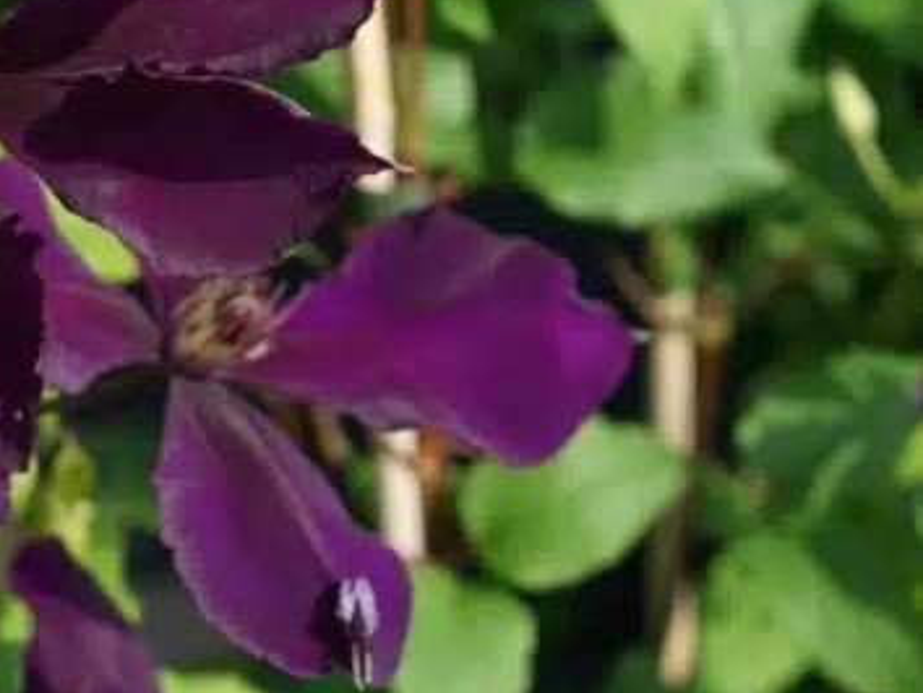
the flower center seen at (222, 324) span across = 0.02 metres
closer: the flower center seen at (222, 324) or the bamboo stake seen at (368, 40) = the flower center
